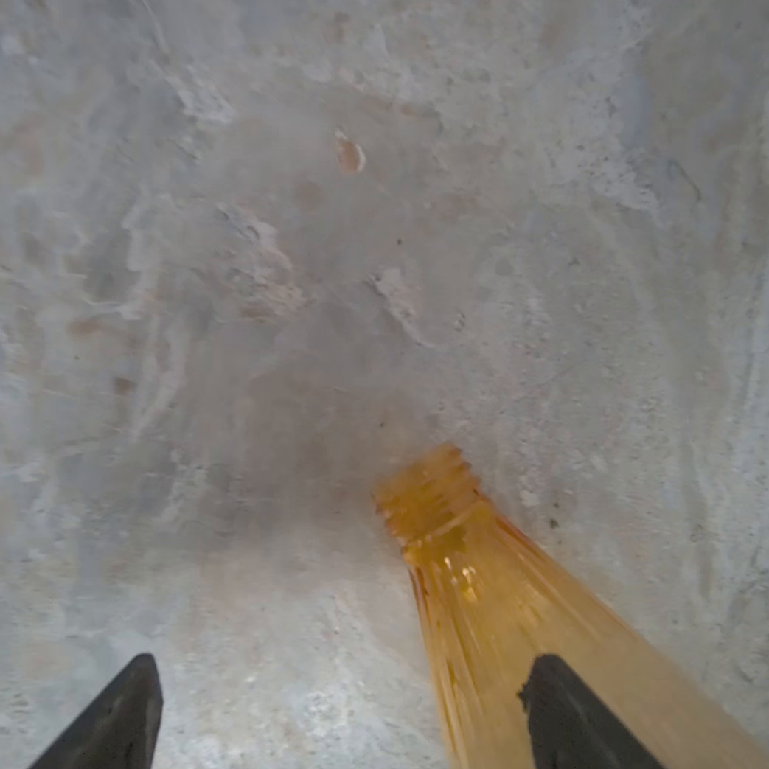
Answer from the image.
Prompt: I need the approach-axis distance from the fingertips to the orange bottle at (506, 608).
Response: approx. 0.043 meters

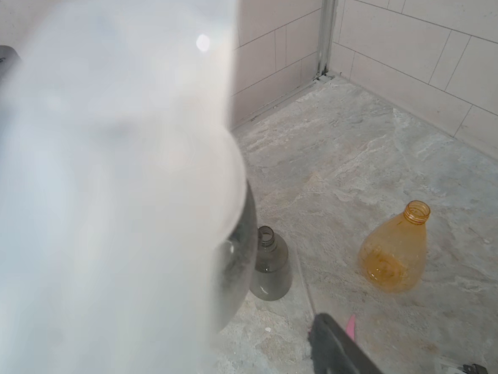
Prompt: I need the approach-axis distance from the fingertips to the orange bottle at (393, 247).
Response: approx. 0.277 meters

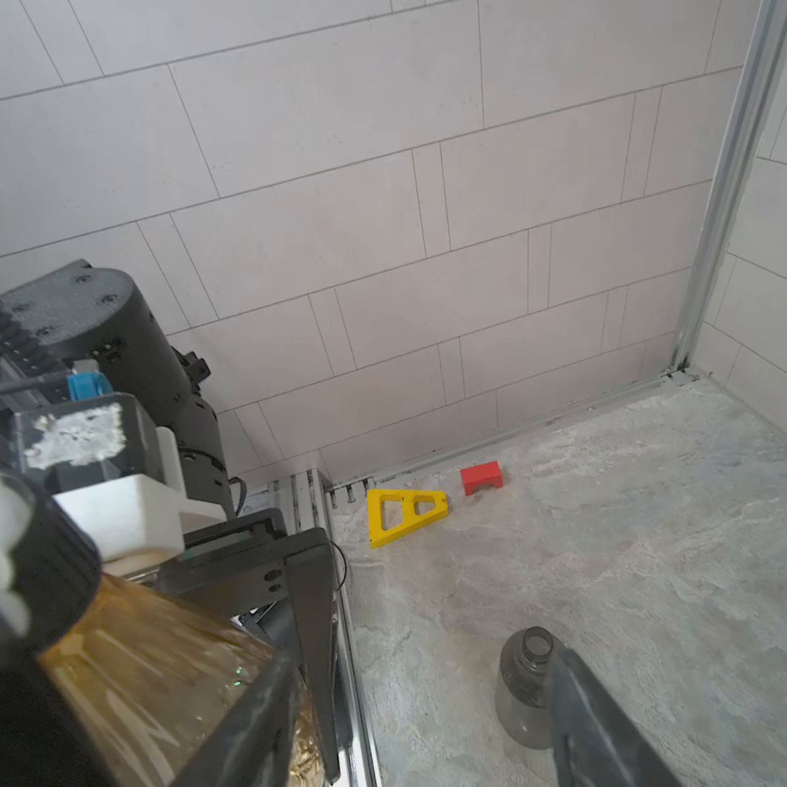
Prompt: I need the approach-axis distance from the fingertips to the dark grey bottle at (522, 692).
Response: approx. 0.195 meters

